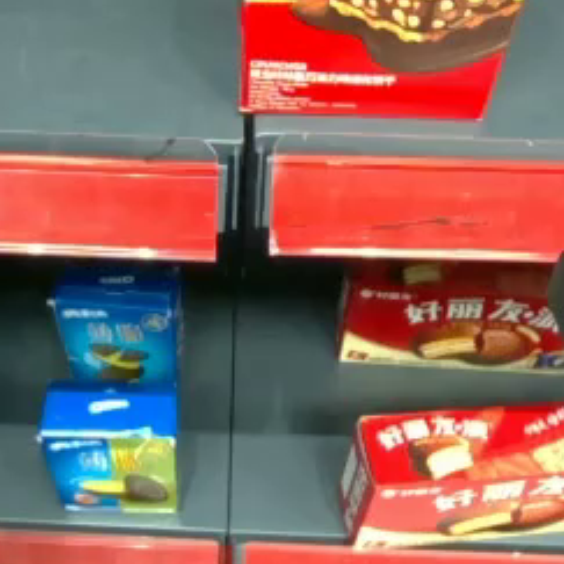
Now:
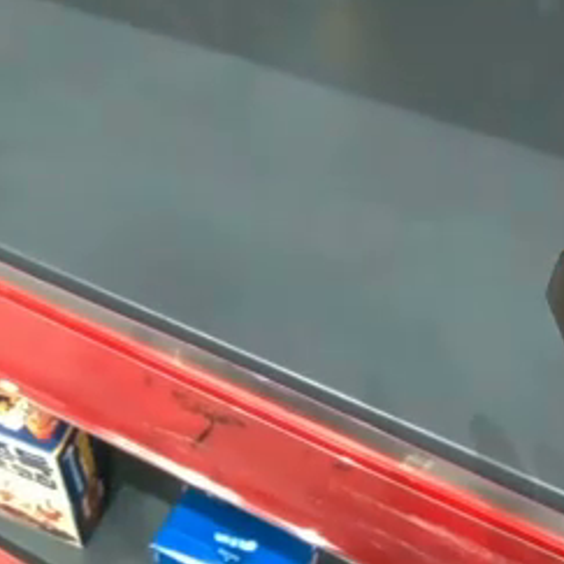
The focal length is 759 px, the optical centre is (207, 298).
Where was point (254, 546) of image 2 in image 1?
out of view
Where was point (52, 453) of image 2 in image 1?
out of view
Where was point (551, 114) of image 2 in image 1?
out of view
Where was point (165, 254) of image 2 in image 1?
out of view
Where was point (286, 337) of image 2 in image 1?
out of view
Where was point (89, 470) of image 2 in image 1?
out of view
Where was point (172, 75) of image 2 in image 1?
out of view
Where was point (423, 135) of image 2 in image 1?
out of view
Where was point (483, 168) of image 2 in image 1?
out of view
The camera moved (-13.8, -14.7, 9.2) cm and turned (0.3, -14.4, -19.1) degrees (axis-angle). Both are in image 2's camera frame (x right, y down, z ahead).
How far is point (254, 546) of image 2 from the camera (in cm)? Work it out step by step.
Same point in image 1: out of view, so can't triangulate
Depth ≈ 50.0 cm
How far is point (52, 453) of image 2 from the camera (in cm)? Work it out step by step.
Same point in image 1: out of view, so can't triangulate
Depth ≈ 48.8 cm
